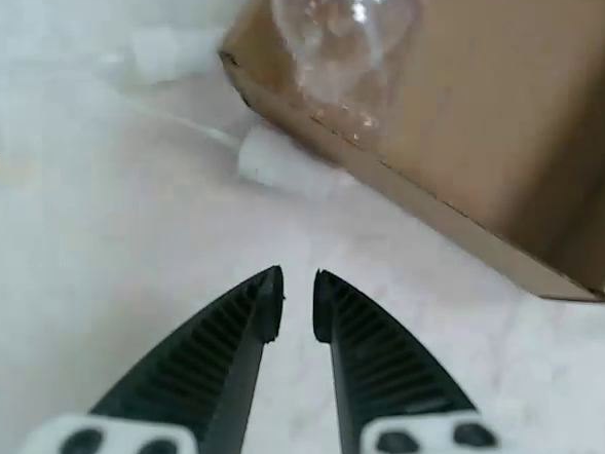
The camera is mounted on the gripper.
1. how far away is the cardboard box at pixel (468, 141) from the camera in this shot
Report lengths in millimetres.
213 mm
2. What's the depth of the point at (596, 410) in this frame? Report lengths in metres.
0.195 m
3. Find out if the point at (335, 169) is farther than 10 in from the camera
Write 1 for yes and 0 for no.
0
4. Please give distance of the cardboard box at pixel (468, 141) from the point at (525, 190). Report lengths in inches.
1.3 in
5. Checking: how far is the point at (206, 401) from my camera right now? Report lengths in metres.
0.088 m
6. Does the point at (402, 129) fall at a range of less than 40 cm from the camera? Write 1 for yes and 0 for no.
1
